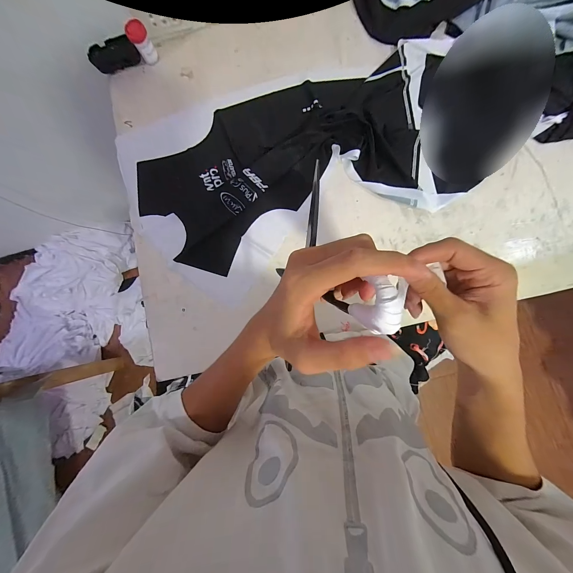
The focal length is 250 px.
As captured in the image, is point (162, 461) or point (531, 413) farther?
point (531, 413)

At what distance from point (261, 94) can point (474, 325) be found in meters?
0.677

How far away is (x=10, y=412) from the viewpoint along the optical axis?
868 mm

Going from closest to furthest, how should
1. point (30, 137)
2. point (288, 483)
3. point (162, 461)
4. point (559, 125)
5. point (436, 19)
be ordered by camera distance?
point (288, 483)
point (162, 461)
point (559, 125)
point (436, 19)
point (30, 137)

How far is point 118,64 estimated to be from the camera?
66.3cm

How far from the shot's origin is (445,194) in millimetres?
524

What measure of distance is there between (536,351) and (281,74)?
1.555 m

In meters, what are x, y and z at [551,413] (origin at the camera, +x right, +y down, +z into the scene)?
(1.234, 0.592, 1.178)

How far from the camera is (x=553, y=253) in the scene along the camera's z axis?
0.493 metres

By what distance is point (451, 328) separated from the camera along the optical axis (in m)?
0.193

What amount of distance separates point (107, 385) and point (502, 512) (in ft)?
5.612

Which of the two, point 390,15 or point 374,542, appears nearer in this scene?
point 374,542

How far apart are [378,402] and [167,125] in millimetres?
737

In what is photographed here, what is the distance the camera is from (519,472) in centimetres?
25.3

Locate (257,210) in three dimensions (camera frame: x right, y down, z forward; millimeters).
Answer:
(-64, -167, 561)

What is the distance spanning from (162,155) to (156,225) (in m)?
0.181

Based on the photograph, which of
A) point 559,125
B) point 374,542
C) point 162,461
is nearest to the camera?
point 374,542

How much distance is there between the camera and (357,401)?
0.275 m

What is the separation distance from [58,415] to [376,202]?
6.002 ft

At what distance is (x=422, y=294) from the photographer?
7.60 inches

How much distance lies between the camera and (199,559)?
0.148 meters

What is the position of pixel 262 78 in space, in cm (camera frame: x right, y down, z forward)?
(-5.9, -50.5, 61.5)

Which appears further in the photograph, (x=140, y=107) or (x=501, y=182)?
(x=140, y=107)
